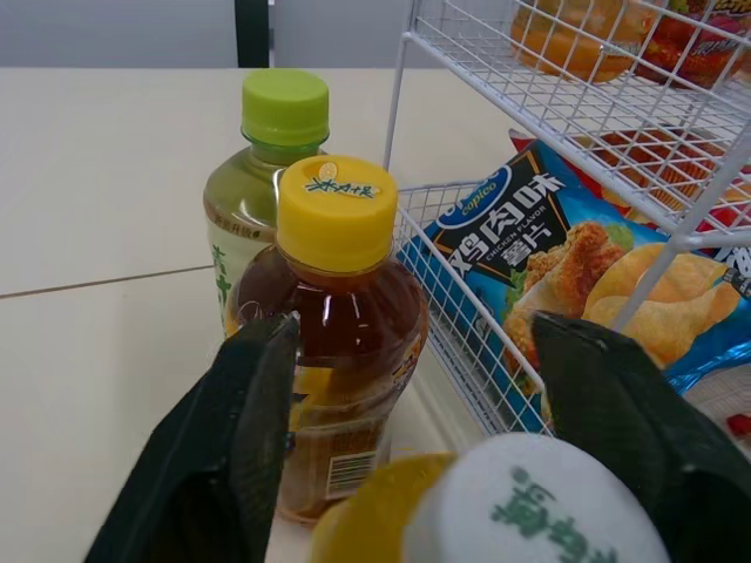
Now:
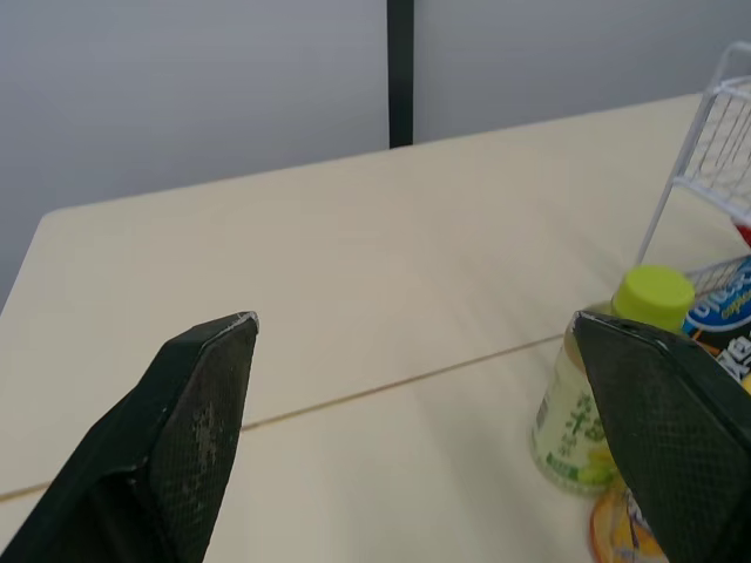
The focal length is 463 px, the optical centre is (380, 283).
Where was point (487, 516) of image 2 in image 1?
[147, 424]
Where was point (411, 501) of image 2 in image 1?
[56, 404]
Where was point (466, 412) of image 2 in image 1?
[177, 313]
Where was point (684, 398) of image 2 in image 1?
on the gripper
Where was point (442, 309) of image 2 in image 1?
[202, 211]
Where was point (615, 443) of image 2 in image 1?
on the gripper
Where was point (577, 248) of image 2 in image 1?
hidden
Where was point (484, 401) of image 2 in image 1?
[203, 304]
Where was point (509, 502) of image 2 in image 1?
hidden
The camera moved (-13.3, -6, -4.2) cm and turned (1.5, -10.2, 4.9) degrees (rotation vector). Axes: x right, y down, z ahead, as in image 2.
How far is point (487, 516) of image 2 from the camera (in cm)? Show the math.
Match in image 1: (147, 424)
Lens distortion: small
With the camera's turn undone = (147, 424) rotated by (-1.5, 10.2, -4.9) degrees = (253, 442)
Disparity in x = 253 − 487 = -234 px
Pixels from centre = 253 − 380 = -127 px
Depth = (focal length × move right − pixels from centre × move ahead) / disparity = (463 × (-13.3) − (-127) × (-4.2)) / (-234) = (-6157.9 − 533.4) / (-234) = -6691.3 / (-234) = 28.6 cm
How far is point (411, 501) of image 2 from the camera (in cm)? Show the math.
Match in image 1: (56, 404)
Lens distortion: small
With the camera's turn undone = (56, 404) rotated by (-1.5, 10.2, -4.9) degrees = (175, 426)
Disparity in x = 175 − 411 = -236 px
Pixels from centre = 175 − 380 = -205 px
Depth = (focal length × move right − pixels from centre × move ahead) / disparity = (463 × (-13.3) − (-205) × (-4.2)) / (-236) = (-6157.9 − 861) / (-236) = -7018.9 / (-236) = 29.7 cm
